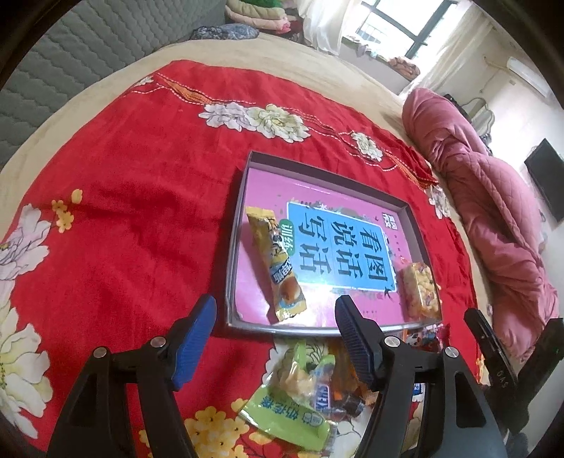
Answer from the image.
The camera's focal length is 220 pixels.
[request] i need the depth for the green packet @ column 282, row 418
Give it in centimetres. Leave out the unit.
[reply] 14.4
[request] what is distance of the point at column 392, row 145 to the camera
Give it in centimetres. Leave out the unit.
[reply] 49.0
[request] Now determine: the shallow pink box @ column 243, row 183 or the long yellow snack bar @ column 277, row 268, which is farther from the camera?
[reply] shallow pink box
[request] Judging from the image, how far is the long yellow snack bar @ column 277, row 268 from the shallow pink box @ column 243, row 183? Give it in centimetres. Leave out the unit.
[reply] 11.0
[request] I want to know how far the point at column 207, row 252 is from the camera. Give it in centimetres. Leave out the unit.
[reply] 21.3
[request] Work out how far the point at column 406, row 356 is from the camera's viewpoint. Give it in centimetres. Leave out the unit.
[reply] 6.3
